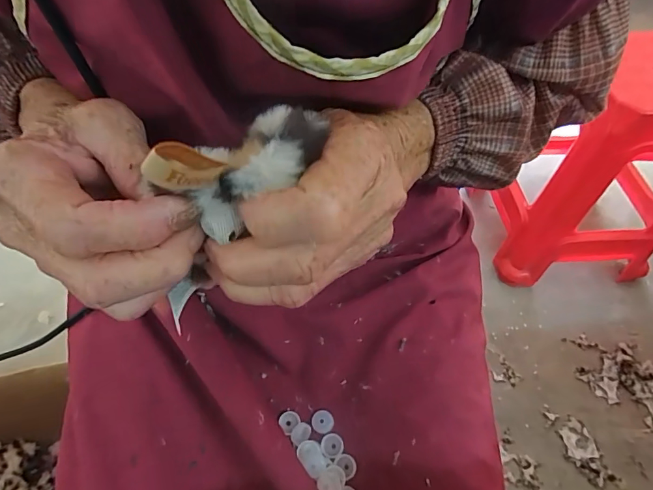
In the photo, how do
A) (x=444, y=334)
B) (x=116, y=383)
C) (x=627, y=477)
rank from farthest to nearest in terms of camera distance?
(x=627, y=477)
(x=444, y=334)
(x=116, y=383)

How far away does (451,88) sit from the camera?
25.5 cm

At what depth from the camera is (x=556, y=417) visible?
89.5 centimetres

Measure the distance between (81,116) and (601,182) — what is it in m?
0.972

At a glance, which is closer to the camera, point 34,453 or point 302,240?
point 302,240

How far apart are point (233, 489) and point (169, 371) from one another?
0.296 ft

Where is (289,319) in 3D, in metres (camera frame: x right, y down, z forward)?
(-0.029, 0.060, 0.337)

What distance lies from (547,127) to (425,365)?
19.2 cm

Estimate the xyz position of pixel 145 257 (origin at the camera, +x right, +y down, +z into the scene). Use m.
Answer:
(-0.068, 0.005, 0.158)

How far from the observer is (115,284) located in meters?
0.152

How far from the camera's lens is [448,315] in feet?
1.112

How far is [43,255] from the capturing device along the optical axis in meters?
0.157

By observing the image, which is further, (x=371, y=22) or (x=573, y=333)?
(x=573, y=333)

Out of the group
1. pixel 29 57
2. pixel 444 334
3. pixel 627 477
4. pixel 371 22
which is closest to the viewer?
pixel 371 22

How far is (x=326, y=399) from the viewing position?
1.094 ft

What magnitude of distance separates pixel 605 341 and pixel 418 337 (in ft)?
2.997

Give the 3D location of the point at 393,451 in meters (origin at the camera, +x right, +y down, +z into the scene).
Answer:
(0.048, 0.147, 0.299)

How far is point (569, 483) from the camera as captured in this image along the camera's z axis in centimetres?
83.2

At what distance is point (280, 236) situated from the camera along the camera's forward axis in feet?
0.474

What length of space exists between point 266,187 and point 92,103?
0.293 feet

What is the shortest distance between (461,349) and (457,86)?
0.628 ft

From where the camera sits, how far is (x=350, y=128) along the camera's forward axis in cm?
16.1

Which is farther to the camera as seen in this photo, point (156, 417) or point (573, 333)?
point (573, 333)
